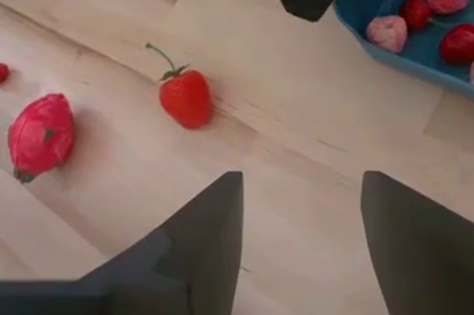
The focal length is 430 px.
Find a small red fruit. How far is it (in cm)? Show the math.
Pixel: (183, 92)
Edge pixels: (159, 89), (205, 77)
Span in pixels = √((205 − 159)² + (89 − 77)²) = 48 px
Real span ≈ 3.4 cm
Depth = focal length × real span / span in pixels = 430 × 3.4 / 48 = 30.5 cm
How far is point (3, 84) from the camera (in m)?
0.444
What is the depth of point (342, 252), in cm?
27.0
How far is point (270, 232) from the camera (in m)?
0.291
